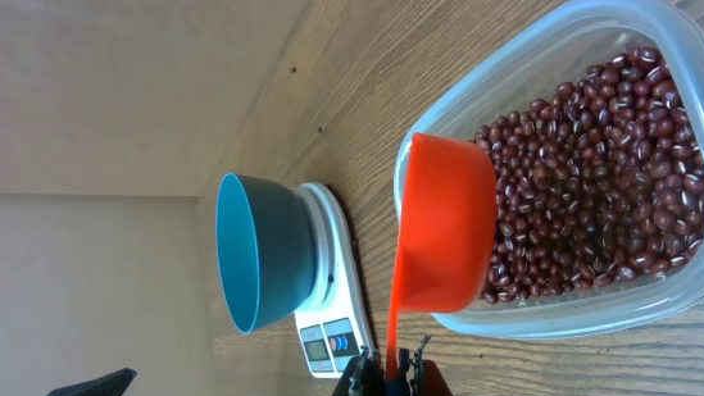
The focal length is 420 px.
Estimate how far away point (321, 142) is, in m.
0.49
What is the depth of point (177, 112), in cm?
67.4
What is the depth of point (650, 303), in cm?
13.3
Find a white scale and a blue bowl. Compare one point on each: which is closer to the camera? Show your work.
White scale: pixel (331, 314), depth ≈ 43.9 cm
Blue bowl: pixel (266, 254), depth ≈ 36.8 cm
Compare the depths: 36.8 < 43.9
Closer to the camera: blue bowl
